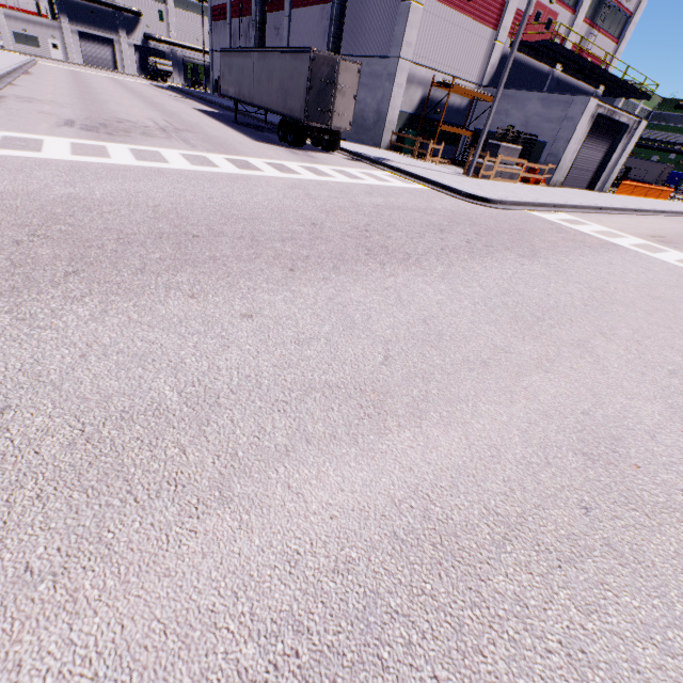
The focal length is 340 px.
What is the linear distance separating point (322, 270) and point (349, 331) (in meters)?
1.71

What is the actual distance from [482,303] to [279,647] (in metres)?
5.03

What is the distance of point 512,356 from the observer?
4242 millimetres

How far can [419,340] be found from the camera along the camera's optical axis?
13.6 ft

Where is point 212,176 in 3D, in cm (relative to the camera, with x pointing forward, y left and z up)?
(923, 348, 446)

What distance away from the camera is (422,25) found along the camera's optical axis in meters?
20.4

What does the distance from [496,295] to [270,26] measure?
40.9 meters

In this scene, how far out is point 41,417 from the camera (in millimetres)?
2398

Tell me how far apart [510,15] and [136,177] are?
2848cm

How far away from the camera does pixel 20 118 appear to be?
1101 centimetres

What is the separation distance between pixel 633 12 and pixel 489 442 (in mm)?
45269

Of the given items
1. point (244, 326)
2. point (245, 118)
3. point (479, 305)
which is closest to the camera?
point (244, 326)

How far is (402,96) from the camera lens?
73.0 ft

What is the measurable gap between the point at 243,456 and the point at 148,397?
0.96m

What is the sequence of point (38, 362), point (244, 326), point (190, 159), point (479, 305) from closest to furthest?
point (38, 362)
point (244, 326)
point (479, 305)
point (190, 159)

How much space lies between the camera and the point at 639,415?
3.70 m

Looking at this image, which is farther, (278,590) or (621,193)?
(621,193)

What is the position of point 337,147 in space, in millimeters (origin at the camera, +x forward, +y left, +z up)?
(18594, 203, 10546)

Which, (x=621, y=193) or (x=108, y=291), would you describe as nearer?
(x=108, y=291)

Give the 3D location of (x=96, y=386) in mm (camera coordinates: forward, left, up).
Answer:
(2709, 1943, -360)

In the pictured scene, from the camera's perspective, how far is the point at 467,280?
20.3 ft

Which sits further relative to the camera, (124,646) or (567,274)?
(567,274)

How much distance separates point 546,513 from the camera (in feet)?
8.18
